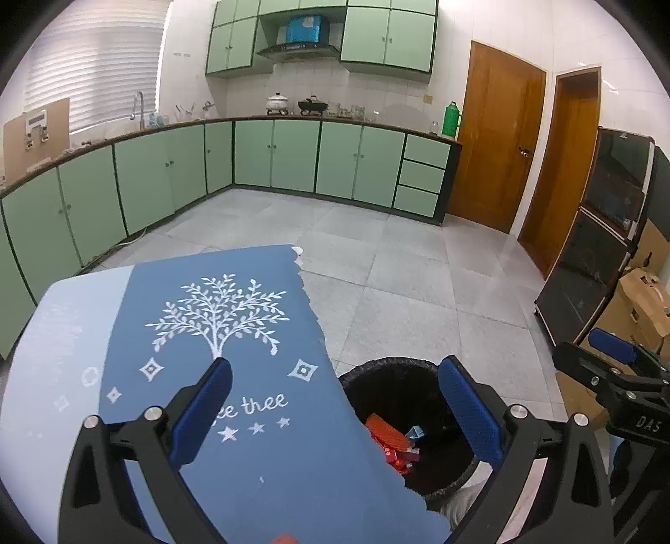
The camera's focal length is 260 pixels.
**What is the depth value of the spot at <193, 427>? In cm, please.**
6.8

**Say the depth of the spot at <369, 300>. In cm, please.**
119.8

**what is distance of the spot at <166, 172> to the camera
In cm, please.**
151.1

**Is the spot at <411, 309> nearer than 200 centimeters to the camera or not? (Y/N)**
Y.

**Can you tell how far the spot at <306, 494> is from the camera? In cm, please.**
16.5

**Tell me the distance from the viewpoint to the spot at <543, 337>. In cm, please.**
106.6

